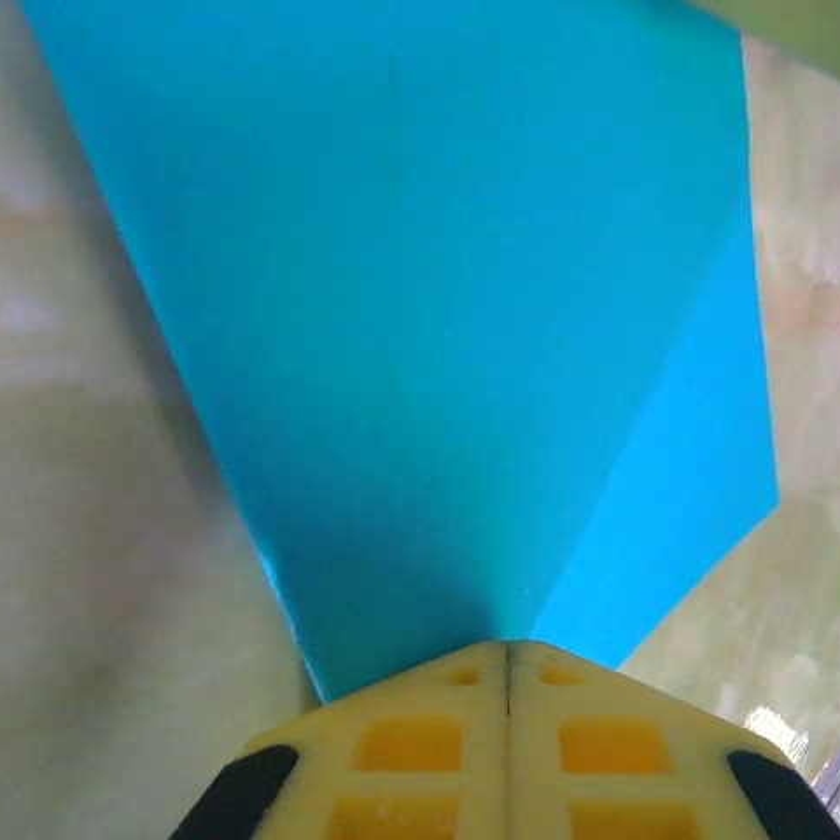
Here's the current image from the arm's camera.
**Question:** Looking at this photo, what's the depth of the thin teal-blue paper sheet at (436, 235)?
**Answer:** about 7 centimetres

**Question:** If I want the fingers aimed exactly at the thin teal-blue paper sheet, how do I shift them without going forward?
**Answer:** left: 1 centimetre, then up: 5 centimetres

